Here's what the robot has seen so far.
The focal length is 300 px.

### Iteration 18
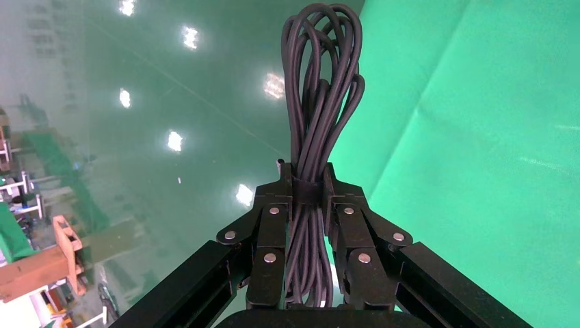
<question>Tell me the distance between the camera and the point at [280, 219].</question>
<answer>117 mm</answer>
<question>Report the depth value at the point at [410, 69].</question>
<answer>342 mm</answer>
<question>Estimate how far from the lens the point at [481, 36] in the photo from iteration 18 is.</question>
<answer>304 mm</answer>
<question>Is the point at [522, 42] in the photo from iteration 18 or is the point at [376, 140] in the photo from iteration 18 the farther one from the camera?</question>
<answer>the point at [376, 140] in the photo from iteration 18</answer>

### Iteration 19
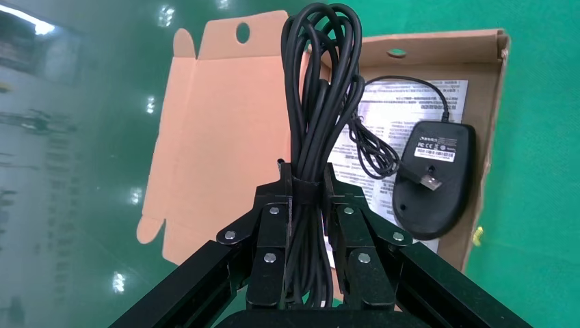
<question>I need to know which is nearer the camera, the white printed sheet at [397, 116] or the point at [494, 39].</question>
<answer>the point at [494, 39]</answer>
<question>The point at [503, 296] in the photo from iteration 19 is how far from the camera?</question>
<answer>234 mm</answer>
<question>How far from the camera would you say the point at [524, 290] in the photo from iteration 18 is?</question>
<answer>336 mm</answer>
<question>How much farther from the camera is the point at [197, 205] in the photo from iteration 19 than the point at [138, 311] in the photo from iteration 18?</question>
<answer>303 mm</answer>
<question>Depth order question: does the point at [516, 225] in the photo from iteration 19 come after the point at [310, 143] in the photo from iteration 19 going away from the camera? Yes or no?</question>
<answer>yes</answer>
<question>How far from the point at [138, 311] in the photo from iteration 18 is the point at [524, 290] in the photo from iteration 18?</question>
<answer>413 mm</answer>
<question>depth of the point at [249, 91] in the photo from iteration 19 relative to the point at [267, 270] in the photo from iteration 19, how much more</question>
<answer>254 mm</answer>
